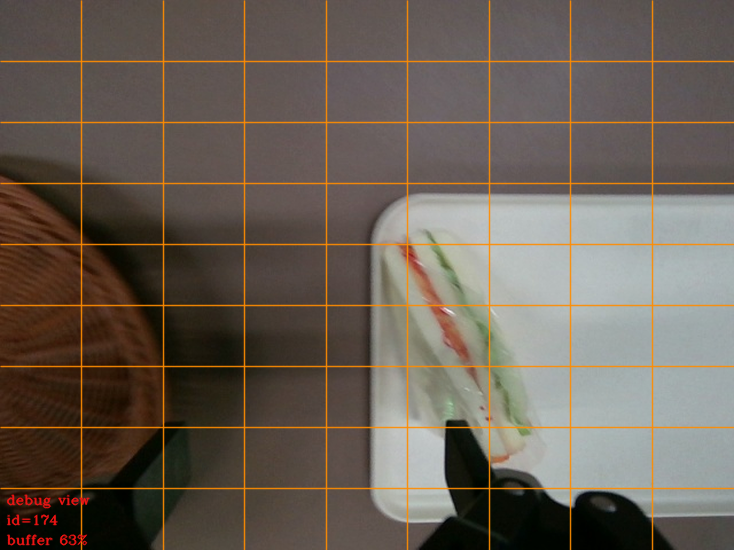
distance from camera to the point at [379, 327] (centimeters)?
32 centimeters
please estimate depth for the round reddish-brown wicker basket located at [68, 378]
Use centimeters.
31 centimeters
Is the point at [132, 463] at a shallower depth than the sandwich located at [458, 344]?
yes
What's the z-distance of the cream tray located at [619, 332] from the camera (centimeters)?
33 centimeters
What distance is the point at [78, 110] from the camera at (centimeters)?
28 centimeters
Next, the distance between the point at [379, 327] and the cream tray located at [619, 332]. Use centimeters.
18 centimeters
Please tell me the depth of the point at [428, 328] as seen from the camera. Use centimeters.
31 centimeters
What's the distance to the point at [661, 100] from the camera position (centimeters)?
29 centimeters
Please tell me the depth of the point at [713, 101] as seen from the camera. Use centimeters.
29 centimeters
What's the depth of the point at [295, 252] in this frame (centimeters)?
31 centimeters
